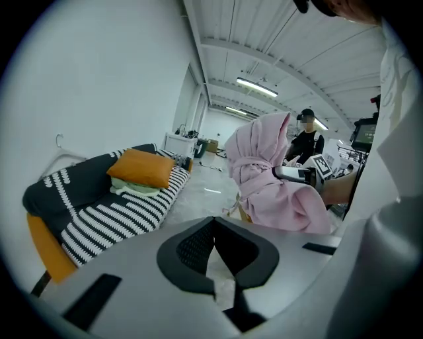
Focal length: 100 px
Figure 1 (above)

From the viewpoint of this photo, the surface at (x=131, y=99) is 0.72 metres away.
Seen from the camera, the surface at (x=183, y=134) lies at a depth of 1.86 metres.
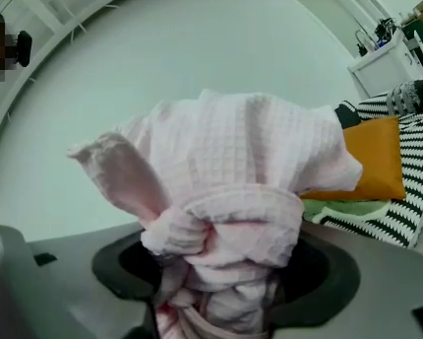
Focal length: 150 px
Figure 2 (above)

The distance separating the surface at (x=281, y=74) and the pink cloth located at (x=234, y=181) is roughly 1.12 metres.
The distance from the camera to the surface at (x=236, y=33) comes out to 0.81 metres.
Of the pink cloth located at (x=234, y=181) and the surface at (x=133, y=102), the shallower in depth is the pink cloth located at (x=234, y=181).
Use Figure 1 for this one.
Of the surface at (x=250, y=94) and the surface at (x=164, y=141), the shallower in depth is the surface at (x=164, y=141).
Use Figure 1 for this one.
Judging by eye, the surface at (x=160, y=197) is 0.82 metres from the camera.
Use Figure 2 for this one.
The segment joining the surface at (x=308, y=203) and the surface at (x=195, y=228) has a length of 0.79 metres.
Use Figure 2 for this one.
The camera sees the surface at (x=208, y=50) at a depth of 0.82 metres.
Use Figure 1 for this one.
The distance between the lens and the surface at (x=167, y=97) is 1.33 metres.
